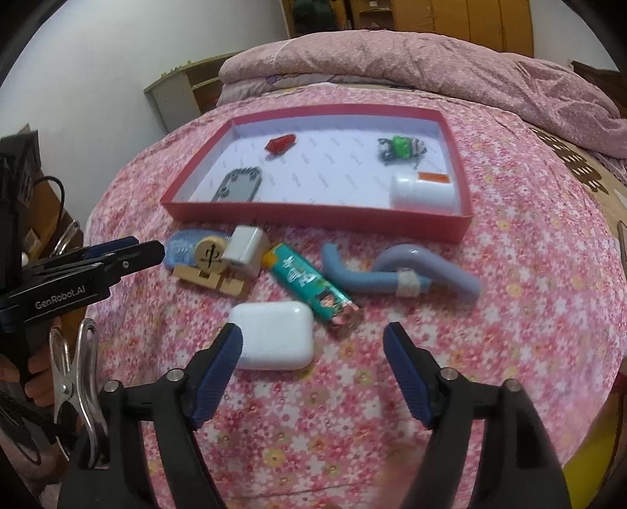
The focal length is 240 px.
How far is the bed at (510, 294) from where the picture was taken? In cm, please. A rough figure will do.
13 cm.
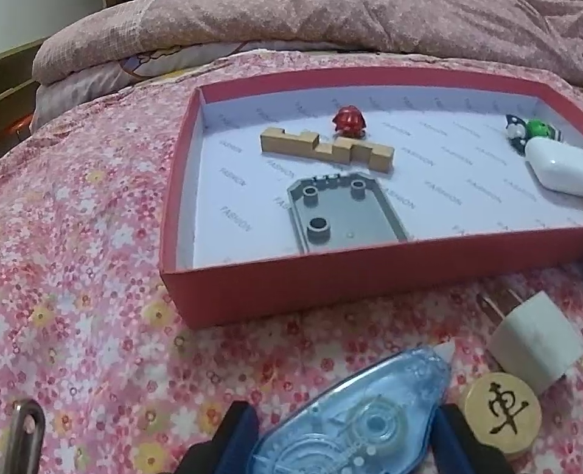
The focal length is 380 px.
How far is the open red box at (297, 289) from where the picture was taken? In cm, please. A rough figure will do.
13 cm.
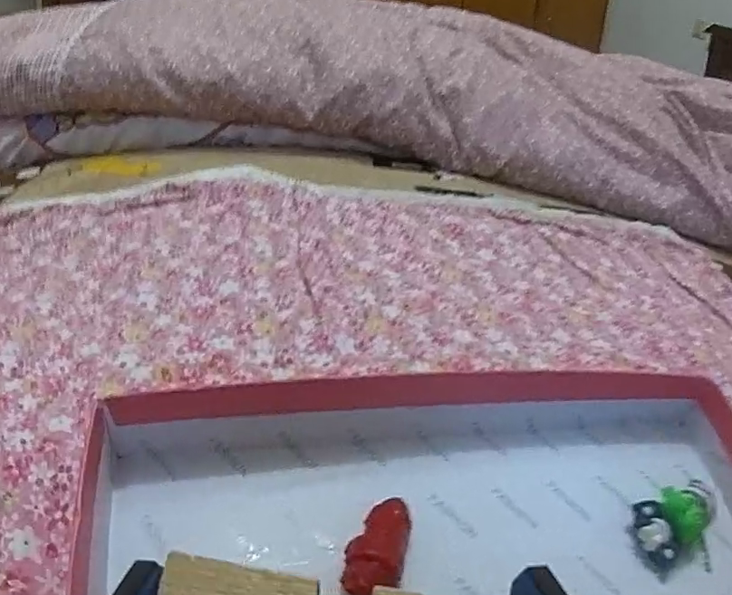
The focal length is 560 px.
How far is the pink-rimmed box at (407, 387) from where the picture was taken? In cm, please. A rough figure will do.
21 cm.
